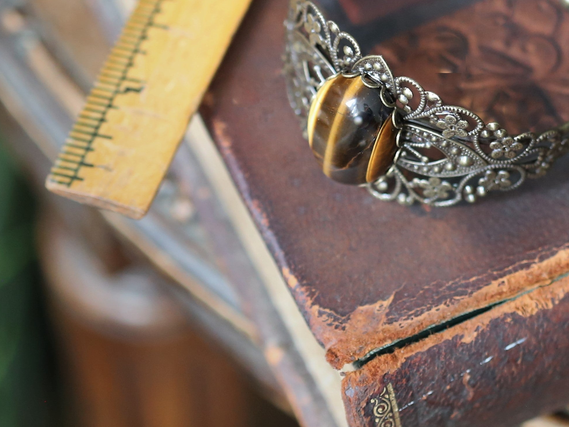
From the image, the width of the polished brown gemstone is estimated at 17 millimetres.
From the viewpoint of this photo, the polished brown gemstone is 345 millimetres away.
